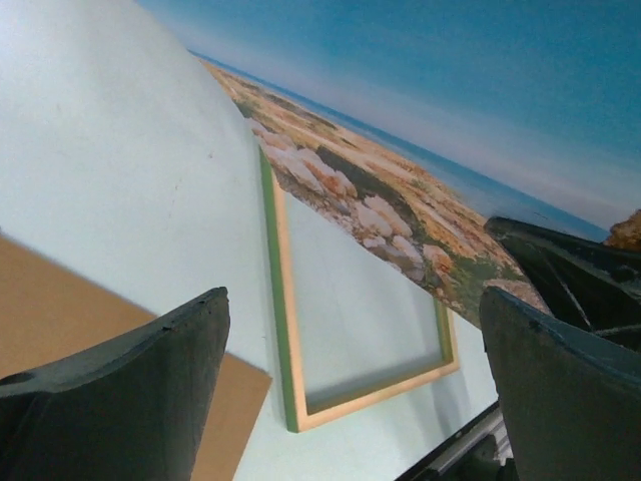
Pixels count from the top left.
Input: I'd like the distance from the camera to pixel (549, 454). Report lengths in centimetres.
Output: approximately 9.1 centimetres
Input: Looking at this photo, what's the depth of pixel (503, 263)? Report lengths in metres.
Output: approximately 0.274 metres
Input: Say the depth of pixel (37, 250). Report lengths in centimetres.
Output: approximately 37.5 centimetres
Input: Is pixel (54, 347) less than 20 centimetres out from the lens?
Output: no
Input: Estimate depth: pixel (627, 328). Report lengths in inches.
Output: approximately 7.4 inches
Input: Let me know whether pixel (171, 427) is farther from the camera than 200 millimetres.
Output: no
